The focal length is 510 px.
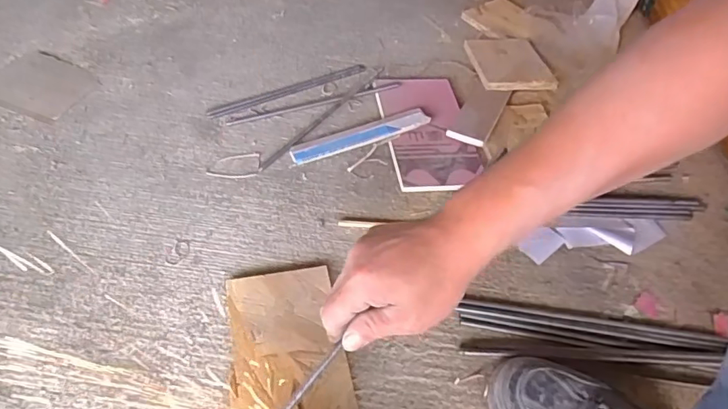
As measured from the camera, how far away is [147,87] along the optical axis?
75.0 cm

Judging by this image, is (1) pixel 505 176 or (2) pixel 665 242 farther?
(2) pixel 665 242

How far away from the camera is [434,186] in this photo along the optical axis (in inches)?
25.85

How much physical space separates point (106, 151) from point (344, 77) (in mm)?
367

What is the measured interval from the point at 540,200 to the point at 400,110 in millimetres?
429

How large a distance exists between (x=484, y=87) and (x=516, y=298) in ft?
1.183

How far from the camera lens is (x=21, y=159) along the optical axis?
0.635 meters

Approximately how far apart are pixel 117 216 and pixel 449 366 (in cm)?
40.9

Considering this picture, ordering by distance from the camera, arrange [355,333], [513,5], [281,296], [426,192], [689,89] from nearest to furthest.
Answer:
[689,89] → [355,333] → [281,296] → [426,192] → [513,5]

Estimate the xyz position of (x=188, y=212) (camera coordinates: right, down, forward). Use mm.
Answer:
(-211, 10, 604)

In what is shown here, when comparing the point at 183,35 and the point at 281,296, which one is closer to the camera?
the point at 281,296

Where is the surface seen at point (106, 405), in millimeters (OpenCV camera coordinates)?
(-232, 181, 456)

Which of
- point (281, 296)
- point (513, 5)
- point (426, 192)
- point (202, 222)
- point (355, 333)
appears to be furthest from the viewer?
point (513, 5)

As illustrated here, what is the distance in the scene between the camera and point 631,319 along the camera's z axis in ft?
1.851

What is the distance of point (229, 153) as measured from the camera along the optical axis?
67.5 cm

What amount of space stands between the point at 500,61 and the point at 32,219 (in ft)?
2.297

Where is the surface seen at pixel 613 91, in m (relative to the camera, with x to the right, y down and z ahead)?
(0.154, -0.070, 0.323)

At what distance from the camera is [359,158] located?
0.683m

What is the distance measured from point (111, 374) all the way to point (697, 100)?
0.514 m

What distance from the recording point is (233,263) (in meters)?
0.563

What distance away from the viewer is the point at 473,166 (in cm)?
68.2

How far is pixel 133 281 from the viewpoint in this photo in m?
0.537

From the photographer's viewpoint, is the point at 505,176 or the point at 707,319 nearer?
the point at 505,176
